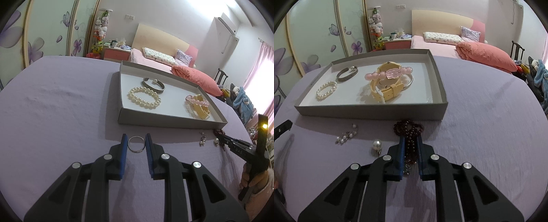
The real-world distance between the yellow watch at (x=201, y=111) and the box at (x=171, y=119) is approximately one hundred thirty-seven millimetres.
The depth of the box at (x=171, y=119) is one hundred seventy-one millimetres.
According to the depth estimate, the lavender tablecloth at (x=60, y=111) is one hundred forty-four millimetres from the camera.
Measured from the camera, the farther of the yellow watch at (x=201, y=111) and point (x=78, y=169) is the yellow watch at (x=201, y=111).
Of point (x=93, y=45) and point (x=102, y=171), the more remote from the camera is point (x=93, y=45).
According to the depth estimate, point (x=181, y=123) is one hundred eighty-six millimetres from the camera.
